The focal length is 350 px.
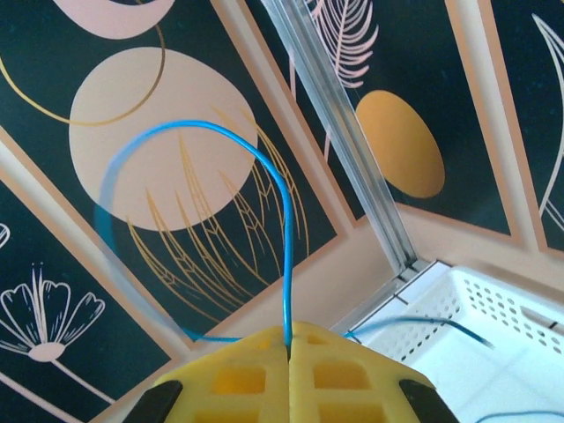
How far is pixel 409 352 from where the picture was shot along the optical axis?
466mm

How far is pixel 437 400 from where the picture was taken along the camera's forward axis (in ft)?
0.188

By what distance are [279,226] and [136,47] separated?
1.083ft

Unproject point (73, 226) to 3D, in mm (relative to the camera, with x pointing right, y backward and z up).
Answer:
(-284, -471, -16)

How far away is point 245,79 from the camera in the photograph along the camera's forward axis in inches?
20.05

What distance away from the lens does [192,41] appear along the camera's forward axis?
0.472 meters

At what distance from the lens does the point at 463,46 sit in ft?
1.048

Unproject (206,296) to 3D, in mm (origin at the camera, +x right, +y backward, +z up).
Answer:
(-122, -565, -132)

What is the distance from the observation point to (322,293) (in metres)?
0.643

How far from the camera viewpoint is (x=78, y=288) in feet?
1.610

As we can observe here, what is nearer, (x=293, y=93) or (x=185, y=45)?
(x=185, y=45)

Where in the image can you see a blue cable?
(286, 246)

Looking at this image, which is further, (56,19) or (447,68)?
(56,19)

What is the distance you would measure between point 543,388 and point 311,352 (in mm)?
433

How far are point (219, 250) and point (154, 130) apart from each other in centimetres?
20.4

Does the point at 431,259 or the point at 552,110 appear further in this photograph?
the point at 431,259

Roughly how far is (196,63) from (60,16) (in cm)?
16.4

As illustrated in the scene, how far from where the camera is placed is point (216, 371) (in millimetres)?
69
